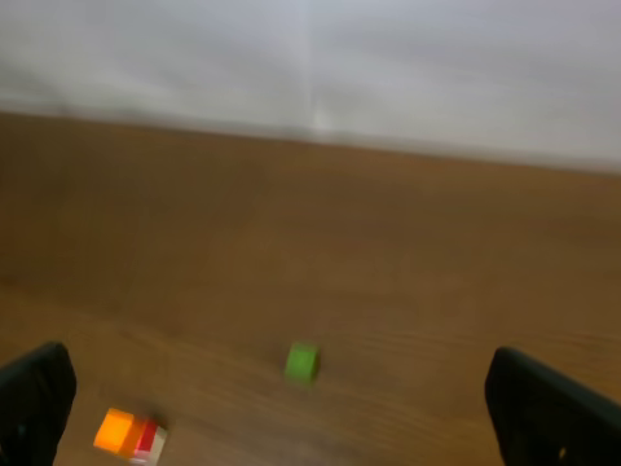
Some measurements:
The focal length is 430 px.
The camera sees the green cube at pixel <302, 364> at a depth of forty-two centimetres.
